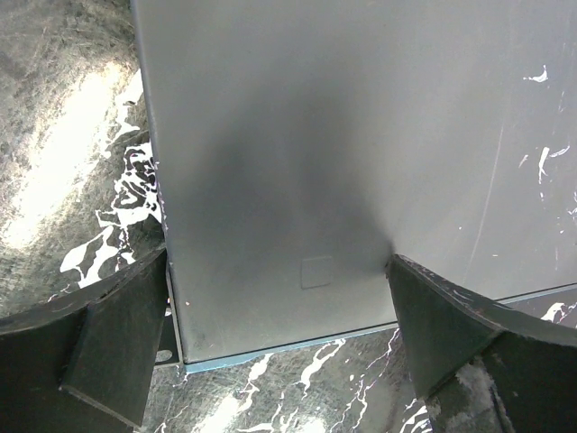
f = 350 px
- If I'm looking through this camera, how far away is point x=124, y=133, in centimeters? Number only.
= 14.5
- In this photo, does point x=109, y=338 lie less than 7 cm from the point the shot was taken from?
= Nope
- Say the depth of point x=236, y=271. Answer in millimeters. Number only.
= 132
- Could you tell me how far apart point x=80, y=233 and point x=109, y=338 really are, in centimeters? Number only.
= 8.0
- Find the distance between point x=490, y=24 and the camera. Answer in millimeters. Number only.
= 136
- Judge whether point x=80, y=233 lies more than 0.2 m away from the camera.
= Nope
